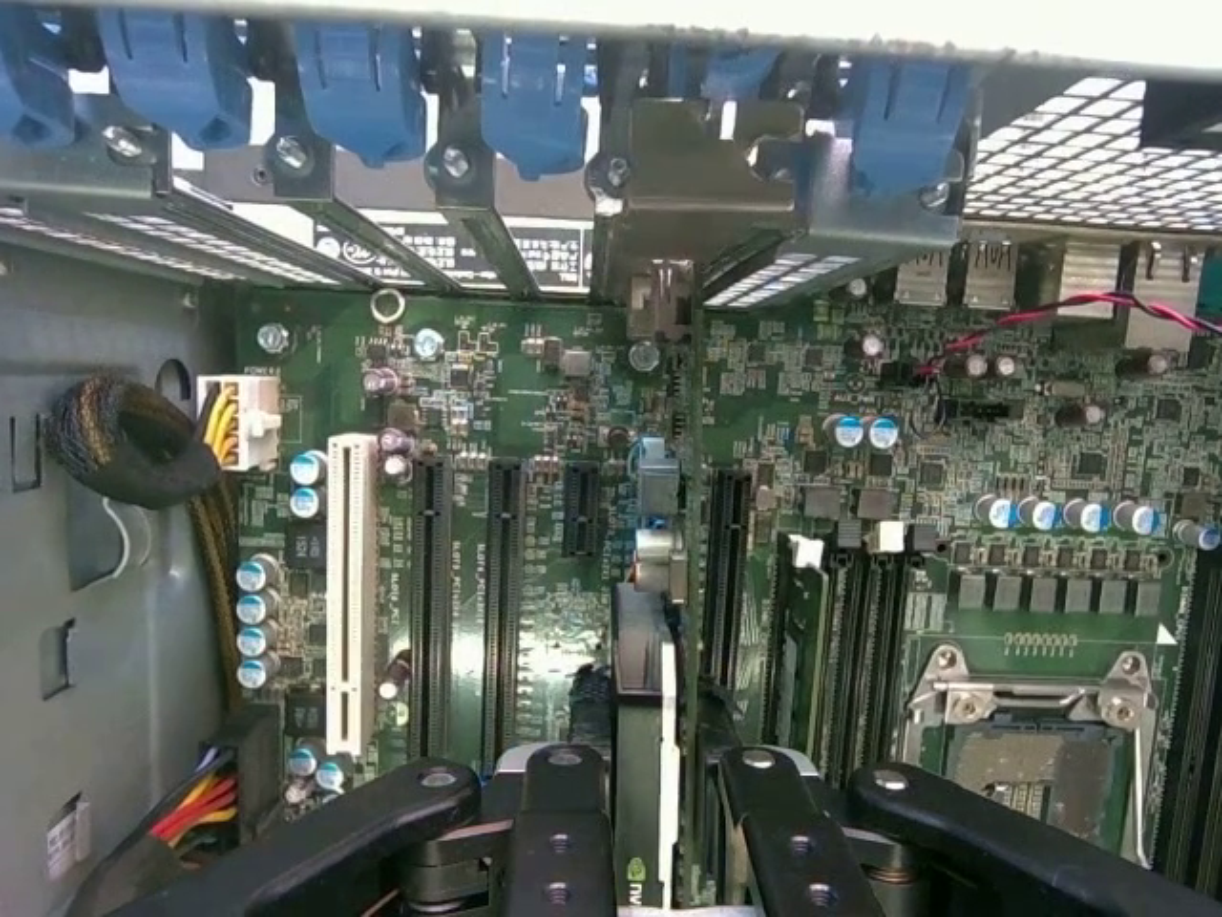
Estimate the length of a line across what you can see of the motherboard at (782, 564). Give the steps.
Real size ~ 27.3 cm
Edge pixels: (242, 533), (1190, 588)
Size in the image = sqrt((1190 - 242)**2 + (588 - 533)**2) = 950 px
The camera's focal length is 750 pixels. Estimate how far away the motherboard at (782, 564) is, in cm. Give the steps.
Depth = focal length * real size / size in the image = 750 * 27.3 / 950 = 21.6 cm
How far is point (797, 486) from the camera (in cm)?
21.1
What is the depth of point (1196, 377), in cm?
21.1
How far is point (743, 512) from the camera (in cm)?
20.5
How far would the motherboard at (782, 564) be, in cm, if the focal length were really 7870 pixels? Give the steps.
Depth = focal length * real size / size in the image = 7870 * 27.3 / 950 = 226.2 cm
